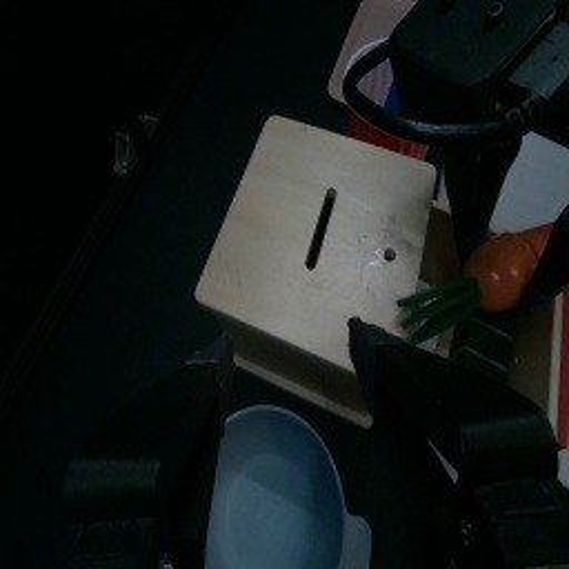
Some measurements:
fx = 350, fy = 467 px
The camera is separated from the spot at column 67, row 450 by 0.310 metres.
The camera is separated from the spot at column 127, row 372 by 0.324 metres.
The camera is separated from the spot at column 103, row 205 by 0.384 metres.
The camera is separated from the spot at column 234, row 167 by 0.394 metres.
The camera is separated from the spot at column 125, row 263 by 0.364 metres.
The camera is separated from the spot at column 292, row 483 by 0.280 metres.
